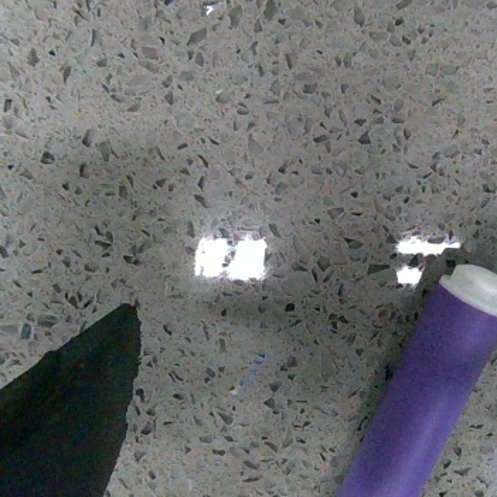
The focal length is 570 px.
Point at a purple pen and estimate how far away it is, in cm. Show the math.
Position in the image: (463, 320)
Endpoints: (384, 396), (452, 428)
Apparent span = sqrt((452 - 384)^2 + (428 - 396)^2) = 75 px
Physical span: about 1.5 cm
Depth = focal length * physical span / apparent span = 570 * 1.5 / 75 = 11.4 cm
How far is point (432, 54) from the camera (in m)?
0.11
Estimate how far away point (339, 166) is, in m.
0.12
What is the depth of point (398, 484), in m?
0.11
